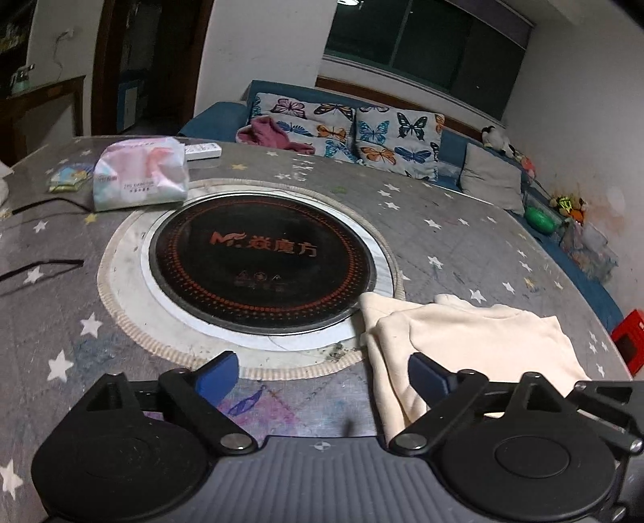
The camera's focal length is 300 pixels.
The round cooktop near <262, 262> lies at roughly 0.282 meters from the camera.
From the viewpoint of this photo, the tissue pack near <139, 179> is 0.271 meters away.
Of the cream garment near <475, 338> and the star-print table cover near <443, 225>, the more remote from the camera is the star-print table cover.
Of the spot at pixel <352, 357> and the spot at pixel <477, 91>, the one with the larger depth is the spot at pixel <477, 91>.
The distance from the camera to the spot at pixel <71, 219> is 0.248 meters.
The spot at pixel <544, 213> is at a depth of 1.785 meters.
